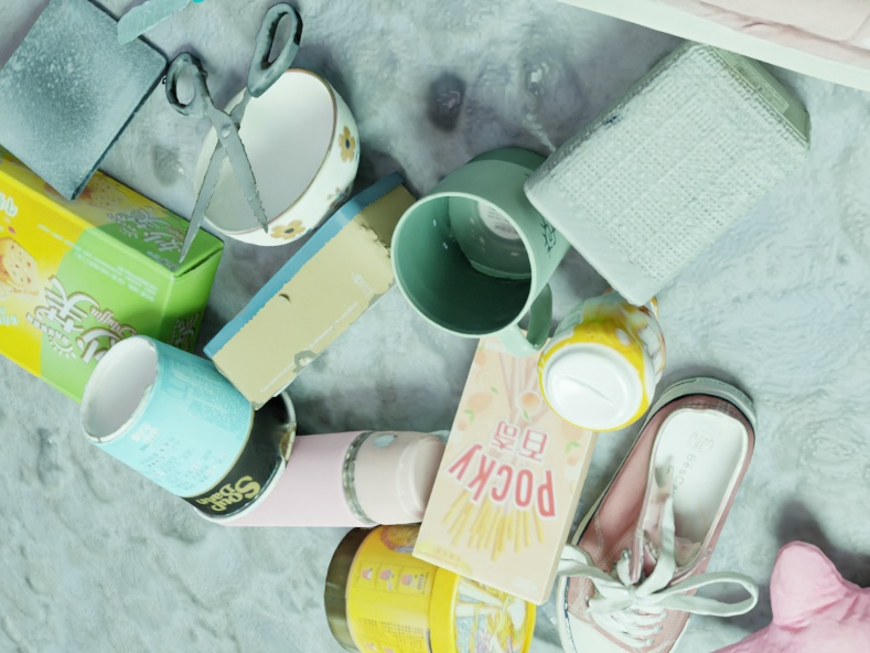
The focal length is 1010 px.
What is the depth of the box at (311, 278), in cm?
65.8
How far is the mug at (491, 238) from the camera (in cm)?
58.1
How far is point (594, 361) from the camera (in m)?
0.540
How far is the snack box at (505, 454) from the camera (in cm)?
62.8
